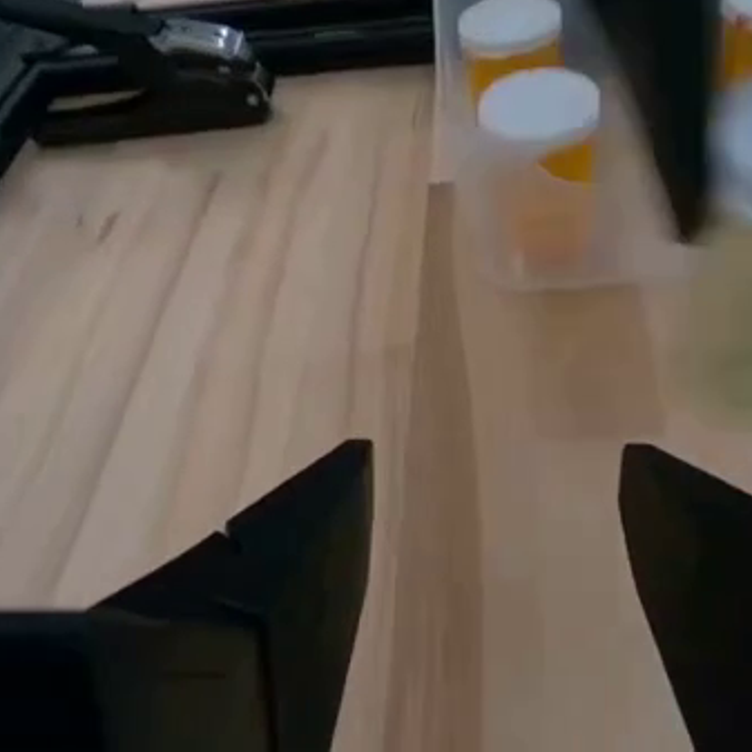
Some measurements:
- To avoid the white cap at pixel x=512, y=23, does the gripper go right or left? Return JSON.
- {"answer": "left"}
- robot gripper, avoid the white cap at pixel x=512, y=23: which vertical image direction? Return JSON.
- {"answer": "down"}
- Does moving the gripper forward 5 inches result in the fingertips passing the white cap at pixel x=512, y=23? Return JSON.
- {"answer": false}
